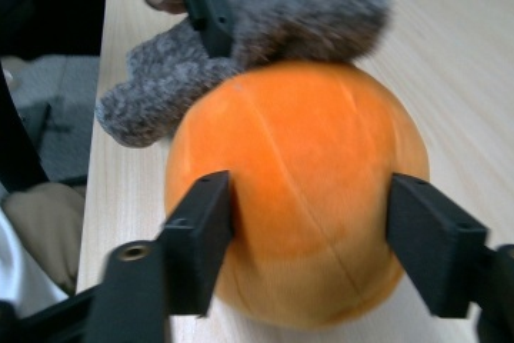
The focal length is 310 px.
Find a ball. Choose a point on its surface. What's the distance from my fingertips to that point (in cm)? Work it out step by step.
Where the fingertips would meet: pixel (302, 189), depth ≈ 11.2 cm
Ball: pixel (304, 150), depth ≈ 9.2 cm
Forward = object depth − fingertip depth = 9.2 − 11.2 = -2.0 cm
Right of the fingertips ≈ -0.1 cm
Down from the fingertips ≈ -1.3 cm
Straight-line distance = √(forward² + right² + down²) = √((-2.0)² + (-0.1)² + (-1.3)²) = 2.4 cm
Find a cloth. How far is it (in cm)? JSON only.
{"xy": [153, 92], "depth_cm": 14.9}
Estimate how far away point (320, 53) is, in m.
0.121
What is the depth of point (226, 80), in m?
0.133
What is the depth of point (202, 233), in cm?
6.7
